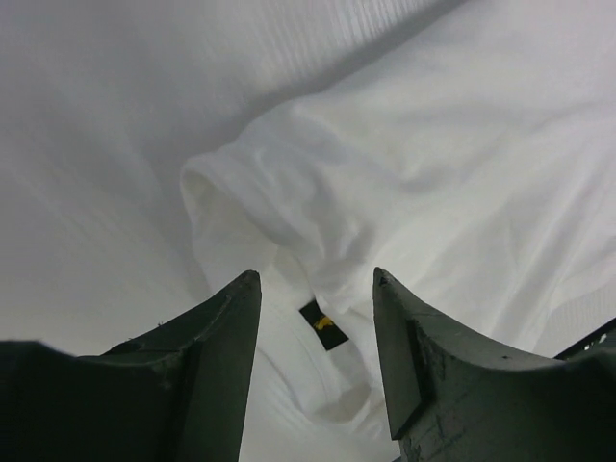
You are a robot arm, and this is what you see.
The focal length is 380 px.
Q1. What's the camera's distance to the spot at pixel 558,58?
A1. 199 mm

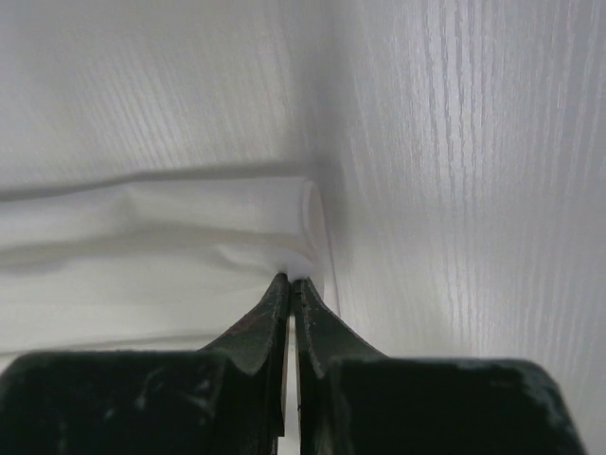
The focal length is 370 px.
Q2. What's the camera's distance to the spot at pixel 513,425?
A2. 30 mm

